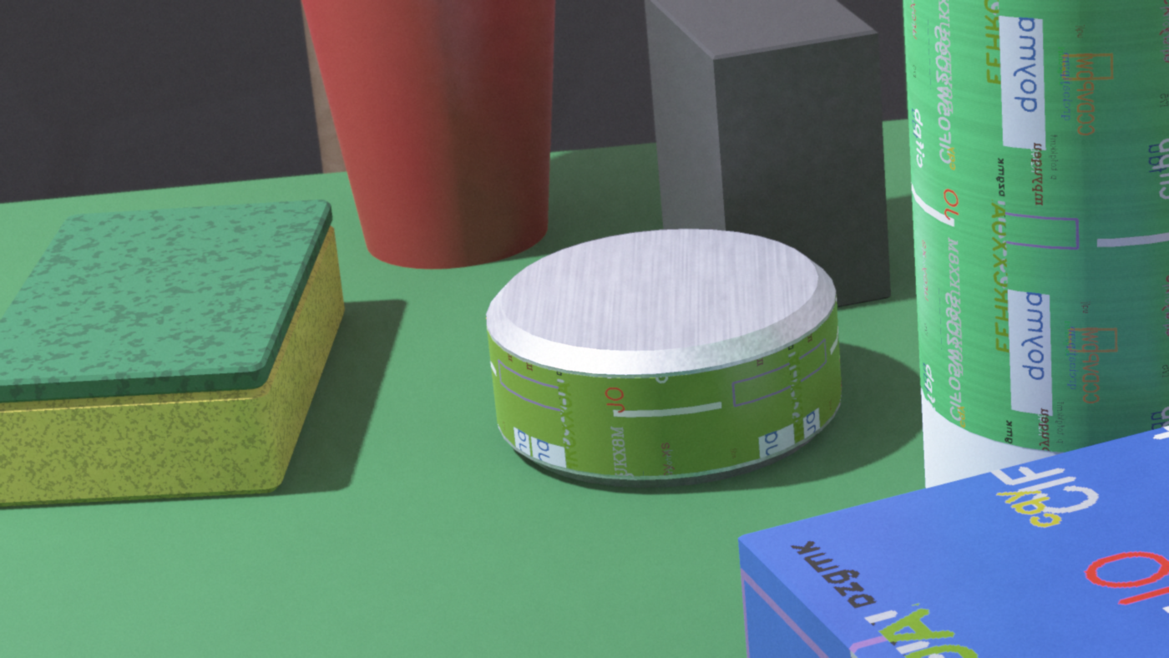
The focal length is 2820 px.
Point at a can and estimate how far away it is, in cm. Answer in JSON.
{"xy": [665, 357], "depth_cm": 64.6}
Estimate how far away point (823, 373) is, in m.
0.67
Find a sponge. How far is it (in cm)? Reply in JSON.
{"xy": [166, 352], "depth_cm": 67.5}
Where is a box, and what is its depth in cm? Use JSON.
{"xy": [774, 130], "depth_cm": 72.7}
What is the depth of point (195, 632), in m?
0.61
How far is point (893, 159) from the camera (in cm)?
85.3
